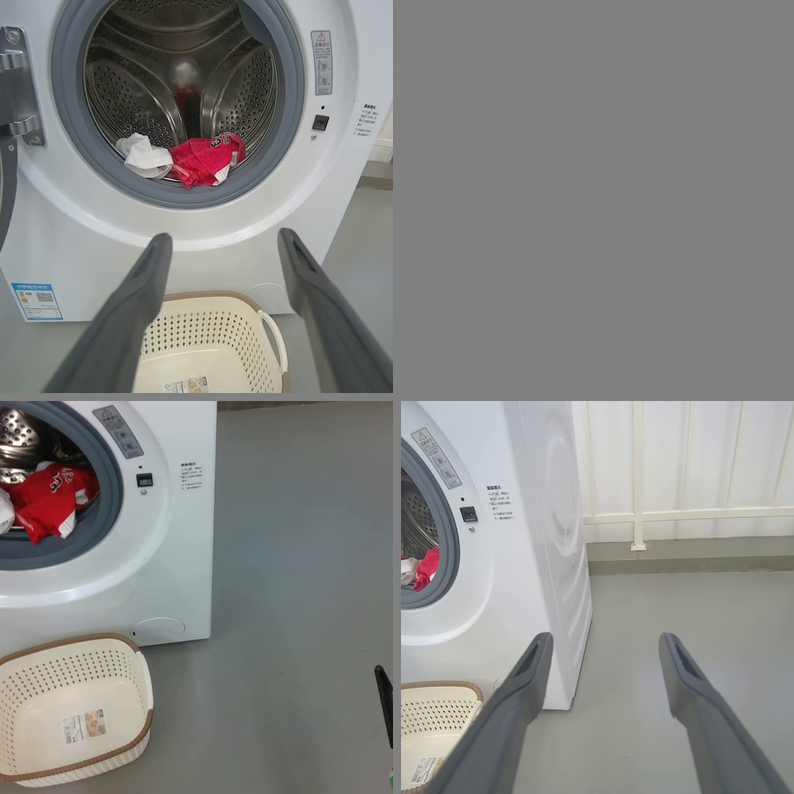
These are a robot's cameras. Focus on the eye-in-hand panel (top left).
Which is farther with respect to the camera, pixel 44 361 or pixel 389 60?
pixel 44 361

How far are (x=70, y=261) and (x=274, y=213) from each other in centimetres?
33.6

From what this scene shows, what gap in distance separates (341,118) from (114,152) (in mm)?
343

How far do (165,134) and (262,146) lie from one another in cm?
29.6

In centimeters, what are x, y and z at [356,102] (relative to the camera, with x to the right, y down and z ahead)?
(21.5, -12.7, 33.1)

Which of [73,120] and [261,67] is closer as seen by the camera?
[73,120]

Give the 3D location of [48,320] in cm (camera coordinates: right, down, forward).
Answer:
(-27.2, 22.9, 52.6)

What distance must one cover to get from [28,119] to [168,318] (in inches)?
14.42

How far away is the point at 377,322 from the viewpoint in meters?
0.570

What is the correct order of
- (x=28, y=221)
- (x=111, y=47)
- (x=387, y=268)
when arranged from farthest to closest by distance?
1. (x=387, y=268)
2. (x=111, y=47)
3. (x=28, y=221)

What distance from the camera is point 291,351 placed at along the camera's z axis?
51.3 centimetres

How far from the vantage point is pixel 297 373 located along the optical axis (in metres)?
0.475

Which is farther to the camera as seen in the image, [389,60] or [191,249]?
[191,249]

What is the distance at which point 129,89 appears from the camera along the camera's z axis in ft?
1.905

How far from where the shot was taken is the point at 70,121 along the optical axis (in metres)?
0.352

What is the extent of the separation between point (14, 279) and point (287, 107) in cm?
50.2

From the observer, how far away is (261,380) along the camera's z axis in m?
0.417

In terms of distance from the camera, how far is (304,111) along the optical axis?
356 millimetres

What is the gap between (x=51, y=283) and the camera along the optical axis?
473 mm

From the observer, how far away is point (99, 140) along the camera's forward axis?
1.298 feet

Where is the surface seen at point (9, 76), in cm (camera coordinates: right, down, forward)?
(-19.9, -12.8, 30.0)

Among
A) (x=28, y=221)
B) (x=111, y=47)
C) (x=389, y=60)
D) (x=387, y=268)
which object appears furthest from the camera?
(x=387, y=268)

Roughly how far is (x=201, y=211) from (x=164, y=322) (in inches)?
8.15
